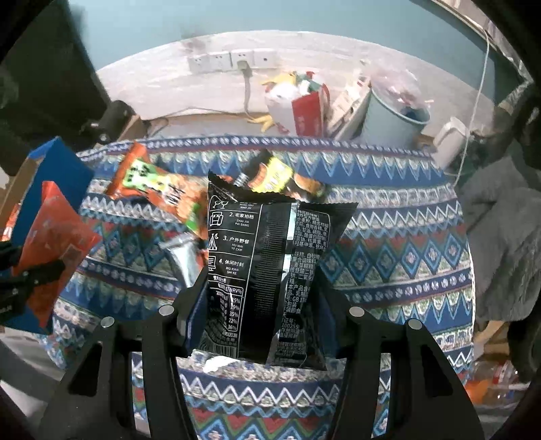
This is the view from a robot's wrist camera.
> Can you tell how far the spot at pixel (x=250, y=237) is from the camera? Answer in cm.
9.8 centimetres
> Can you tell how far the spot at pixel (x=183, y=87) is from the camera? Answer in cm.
72.1 centimetres
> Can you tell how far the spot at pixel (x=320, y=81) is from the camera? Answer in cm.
58.6 centimetres
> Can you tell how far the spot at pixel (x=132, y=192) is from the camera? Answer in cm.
22.5 centimetres
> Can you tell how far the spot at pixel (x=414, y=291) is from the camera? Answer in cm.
19.2 centimetres
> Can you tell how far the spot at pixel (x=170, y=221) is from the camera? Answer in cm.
25.6 centimetres
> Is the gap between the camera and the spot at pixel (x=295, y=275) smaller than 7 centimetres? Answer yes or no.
No
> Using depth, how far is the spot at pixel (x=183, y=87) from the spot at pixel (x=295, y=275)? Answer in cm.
93.3 centimetres
